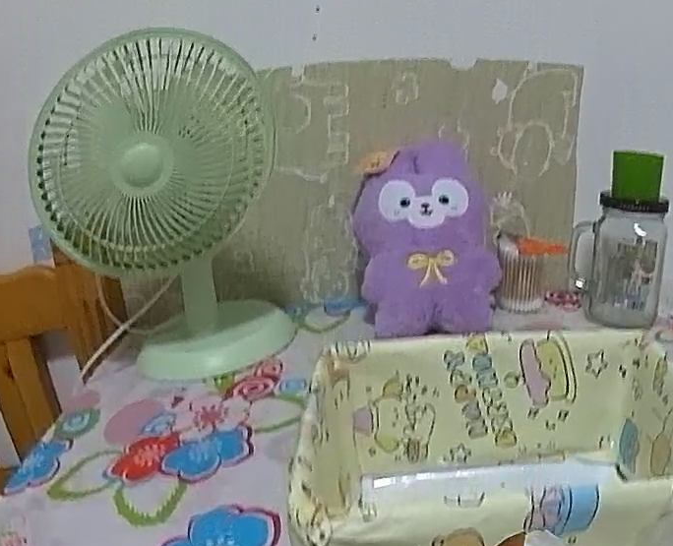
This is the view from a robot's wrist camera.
the purple plush toy @ <427, 235> camera depth: 595 mm.
distance camera to the green desk fan @ <156, 186>: 480 mm.
larger camera distance the surface at <346, 265> or the green lid @ <638, 177>: The surface at <346, 265>.
larger camera distance the surface at <85, 237> or the surface at <21, 446>: The surface at <21, 446>.
far object the surface at <618, 355> vs the surface at <238, 411>: The surface at <238, 411>.
